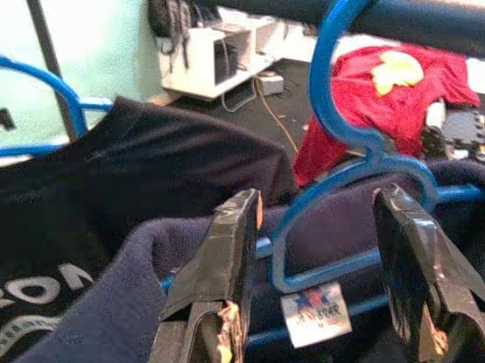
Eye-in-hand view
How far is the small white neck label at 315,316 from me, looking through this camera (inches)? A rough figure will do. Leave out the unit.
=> 7
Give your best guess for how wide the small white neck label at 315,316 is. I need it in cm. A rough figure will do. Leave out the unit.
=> 3
